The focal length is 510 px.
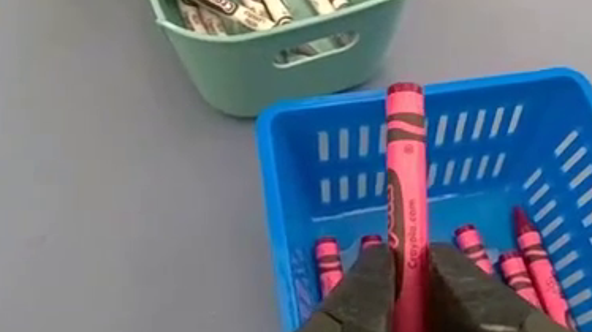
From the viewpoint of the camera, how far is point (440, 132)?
0.18 m

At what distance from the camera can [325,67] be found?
0.21 meters

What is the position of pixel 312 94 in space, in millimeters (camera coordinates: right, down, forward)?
(8, -31, 221)

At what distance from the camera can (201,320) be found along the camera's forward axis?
18.7 cm

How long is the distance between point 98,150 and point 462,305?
18.9 cm

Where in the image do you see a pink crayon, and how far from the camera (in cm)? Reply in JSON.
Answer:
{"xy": [404, 184], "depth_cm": 10.1}

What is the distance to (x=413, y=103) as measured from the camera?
105 mm

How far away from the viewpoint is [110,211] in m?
0.21

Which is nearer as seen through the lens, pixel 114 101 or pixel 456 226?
pixel 456 226

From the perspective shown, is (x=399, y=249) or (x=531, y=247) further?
(x=531, y=247)

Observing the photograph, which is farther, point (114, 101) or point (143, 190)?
point (114, 101)

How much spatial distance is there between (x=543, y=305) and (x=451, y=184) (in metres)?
0.06

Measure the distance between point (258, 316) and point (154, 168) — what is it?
7.8 cm

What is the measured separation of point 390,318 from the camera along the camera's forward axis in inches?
2.87

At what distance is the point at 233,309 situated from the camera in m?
0.19

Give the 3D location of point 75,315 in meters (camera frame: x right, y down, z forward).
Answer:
(-0.078, 0.053, 0.191)

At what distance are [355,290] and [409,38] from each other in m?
0.20

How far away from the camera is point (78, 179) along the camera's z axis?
22.1cm
